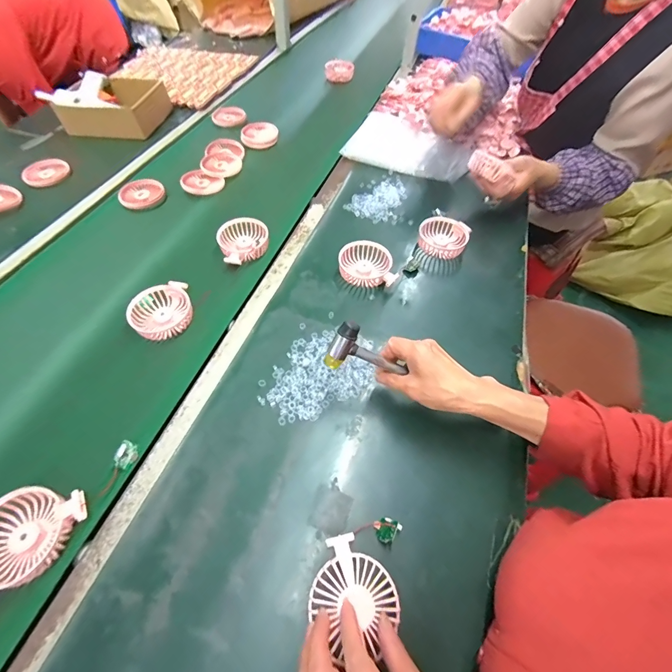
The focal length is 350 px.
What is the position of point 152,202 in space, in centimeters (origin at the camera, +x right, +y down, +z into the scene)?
(-37.9, -27.5, 72.1)

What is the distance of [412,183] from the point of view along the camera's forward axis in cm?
76.4

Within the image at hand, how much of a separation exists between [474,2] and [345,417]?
5.494 feet

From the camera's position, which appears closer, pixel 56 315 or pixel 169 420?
pixel 169 420

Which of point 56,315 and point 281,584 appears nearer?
point 281,584

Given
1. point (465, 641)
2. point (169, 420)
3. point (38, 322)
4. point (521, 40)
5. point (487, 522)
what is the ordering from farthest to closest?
point (521, 40) → point (38, 322) → point (169, 420) → point (487, 522) → point (465, 641)

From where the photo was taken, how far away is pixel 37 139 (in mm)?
829

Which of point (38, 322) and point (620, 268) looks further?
point (620, 268)

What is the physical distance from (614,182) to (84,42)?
146.7 cm

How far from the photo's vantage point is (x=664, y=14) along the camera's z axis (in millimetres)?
627

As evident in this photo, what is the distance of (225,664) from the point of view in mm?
325

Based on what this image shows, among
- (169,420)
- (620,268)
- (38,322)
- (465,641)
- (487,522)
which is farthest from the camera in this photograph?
(620,268)

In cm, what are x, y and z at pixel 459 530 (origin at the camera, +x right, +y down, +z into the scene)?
(14.0, 22.0, 39.5)

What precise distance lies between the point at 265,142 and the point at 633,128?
2.514ft

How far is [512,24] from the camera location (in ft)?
2.458

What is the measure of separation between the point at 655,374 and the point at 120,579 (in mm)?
1738

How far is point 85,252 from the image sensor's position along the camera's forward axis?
66.7cm

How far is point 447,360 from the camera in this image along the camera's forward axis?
39.3cm

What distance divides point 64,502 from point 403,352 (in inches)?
15.75

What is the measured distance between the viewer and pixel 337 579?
0.336 metres

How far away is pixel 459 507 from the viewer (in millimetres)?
412

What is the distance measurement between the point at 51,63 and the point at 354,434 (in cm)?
134.2

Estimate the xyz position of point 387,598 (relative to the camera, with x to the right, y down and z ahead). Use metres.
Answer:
(0.050, 0.256, 0.340)
